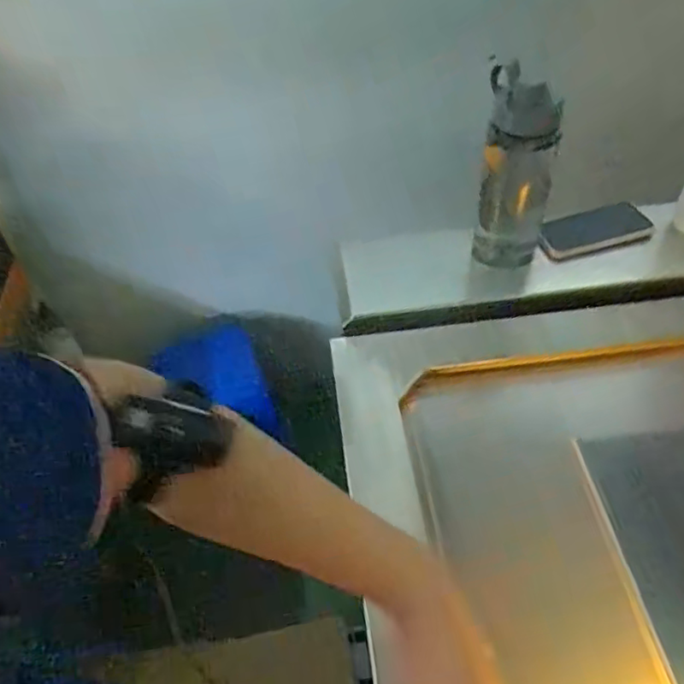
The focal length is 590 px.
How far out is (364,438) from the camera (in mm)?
780

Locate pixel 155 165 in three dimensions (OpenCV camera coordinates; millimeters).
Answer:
(-301, -283, 965)

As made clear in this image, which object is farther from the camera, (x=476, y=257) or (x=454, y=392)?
(x=476, y=257)

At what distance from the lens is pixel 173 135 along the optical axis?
872 millimetres

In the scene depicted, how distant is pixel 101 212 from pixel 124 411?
3.100 ft

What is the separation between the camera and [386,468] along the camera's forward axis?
30.43 inches

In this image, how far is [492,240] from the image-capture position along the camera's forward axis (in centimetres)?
90.0

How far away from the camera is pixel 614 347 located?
2.579 ft

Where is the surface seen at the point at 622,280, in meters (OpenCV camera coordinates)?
(0.401, -0.088, 0.852)

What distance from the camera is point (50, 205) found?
1230 millimetres

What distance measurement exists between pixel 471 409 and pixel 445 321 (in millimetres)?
125

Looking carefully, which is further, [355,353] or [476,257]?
[476,257]

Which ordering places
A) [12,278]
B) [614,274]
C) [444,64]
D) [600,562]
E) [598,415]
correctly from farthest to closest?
[12,278] > [444,64] > [614,274] > [598,415] > [600,562]

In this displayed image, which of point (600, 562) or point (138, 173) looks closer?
point (600, 562)

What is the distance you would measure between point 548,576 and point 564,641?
63 mm

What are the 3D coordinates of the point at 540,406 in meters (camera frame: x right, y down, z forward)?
(0.252, 0.082, 0.749)

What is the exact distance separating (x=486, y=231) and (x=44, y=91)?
2.299 ft

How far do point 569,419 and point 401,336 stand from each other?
0.774 ft

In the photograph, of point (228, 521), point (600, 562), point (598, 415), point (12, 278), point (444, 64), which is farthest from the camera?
point (12, 278)

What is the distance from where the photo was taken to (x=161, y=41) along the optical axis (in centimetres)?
61.7

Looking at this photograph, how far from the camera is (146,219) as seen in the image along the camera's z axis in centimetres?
113.3

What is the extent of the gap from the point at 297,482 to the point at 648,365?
22.26 inches

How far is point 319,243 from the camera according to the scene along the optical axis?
1.338 meters
